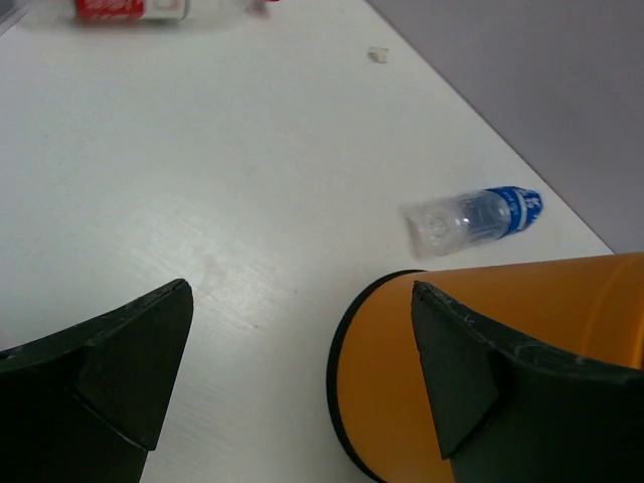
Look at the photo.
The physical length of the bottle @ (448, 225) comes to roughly 17.1 centimeters.
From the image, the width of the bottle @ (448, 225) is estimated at 6.3 centimeters.
